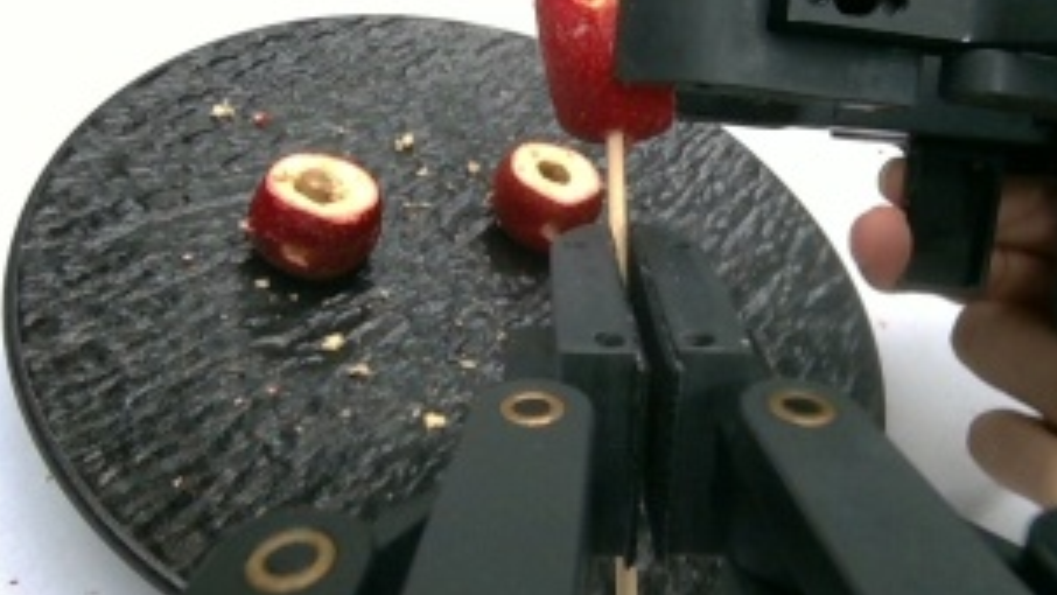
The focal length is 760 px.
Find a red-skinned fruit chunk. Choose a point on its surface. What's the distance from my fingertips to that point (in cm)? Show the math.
Where the fingertips would meet: pixel (604, 295), depth ≈ 11.4 cm
Red-skinned fruit chunk: pixel (313, 215), depth ≈ 17.1 cm
Forward = object depth - fingertip depth = 17.1 - 11.4 = 5.7 cm
Right of the fingertips ≈ -6.0 cm
Down from the fingertips ≈ -1.4 cm
Total distance = sqrt(forward^2 + right^2 + down^2) = sqrt(5.7^2 + (-6.0)^2 + (-1.4)^2) = 8.4 cm
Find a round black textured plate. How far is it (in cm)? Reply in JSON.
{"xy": [208, 421], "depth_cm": 14.5}
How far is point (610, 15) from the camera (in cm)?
10.0
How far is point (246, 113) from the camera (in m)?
0.209
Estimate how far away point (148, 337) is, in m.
0.154
